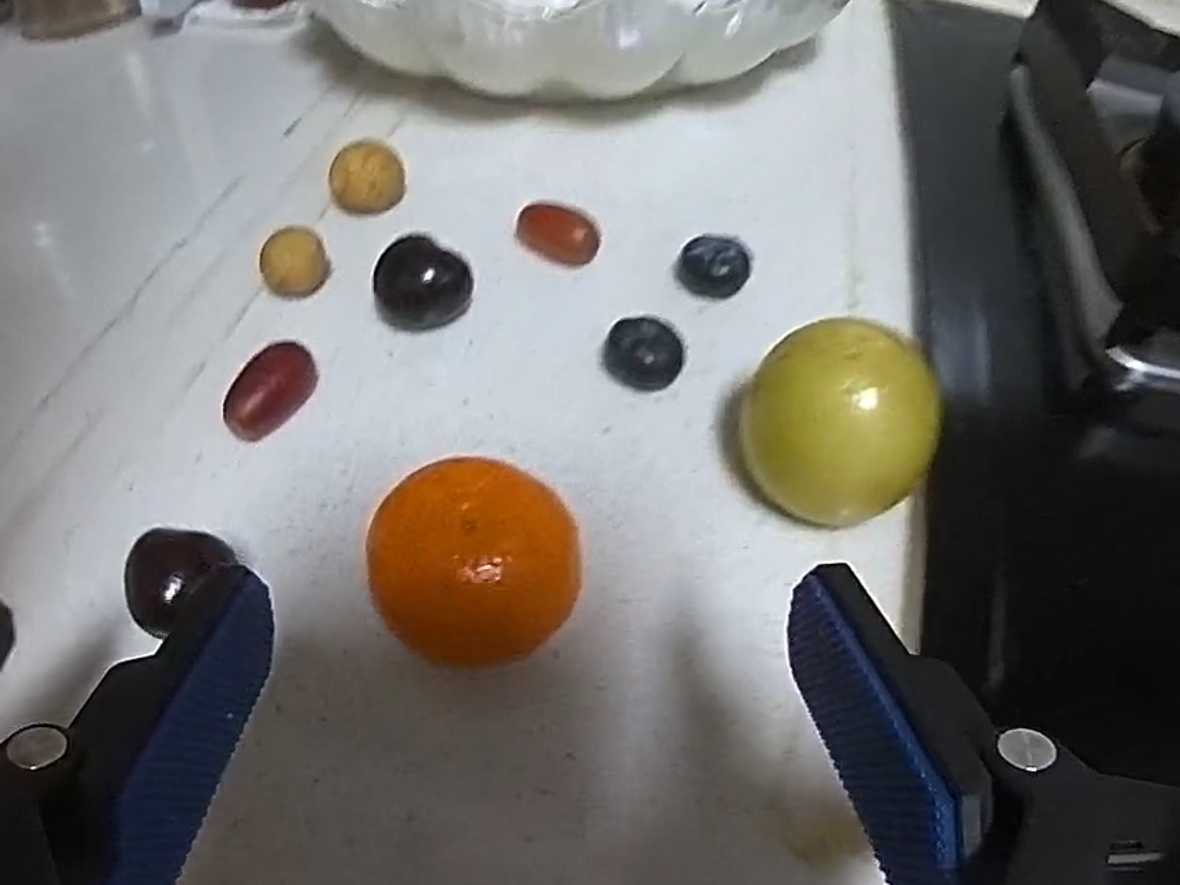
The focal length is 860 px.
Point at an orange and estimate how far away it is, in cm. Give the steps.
Location: (474, 558)
Endpoints: (365, 568), (581, 556)
Span in the image = √((581 − 365)² + (568 − 556)²) = 216 px
True span ≈ 4.4 cm
Distance = focal length × true span ÷ span in the image = 860 × 4.4 ÷ 216 = 17.5 cm
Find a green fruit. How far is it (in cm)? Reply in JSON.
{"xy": [841, 420], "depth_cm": 17.4}
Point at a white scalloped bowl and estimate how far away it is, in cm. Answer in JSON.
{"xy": [589, 39], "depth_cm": 28.5}
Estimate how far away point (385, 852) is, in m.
0.147
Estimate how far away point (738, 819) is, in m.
0.148
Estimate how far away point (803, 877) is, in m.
0.137
